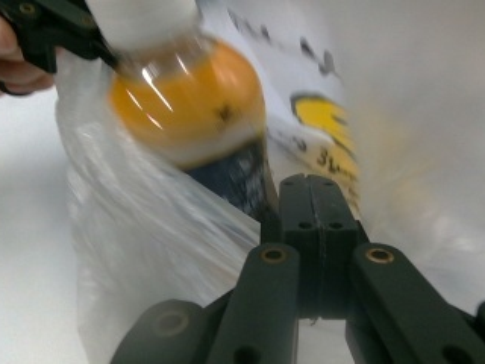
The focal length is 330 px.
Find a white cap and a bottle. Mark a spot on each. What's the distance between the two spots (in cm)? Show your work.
White cap: at (140, 23), depth ≈ 8.6 cm
Bottle: at (187, 99), depth ≈ 11.0 cm
Offset across the image ≈ 1.5 cm
Depth offset = 11.0 - 8.6 = 2.4 cm
Straight-line distance = √(offset across the image² + depth offset²) = √(1.5² + 2.4²) = 2.8 cm
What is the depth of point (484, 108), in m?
0.269
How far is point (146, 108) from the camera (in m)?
0.099
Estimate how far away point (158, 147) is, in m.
0.099
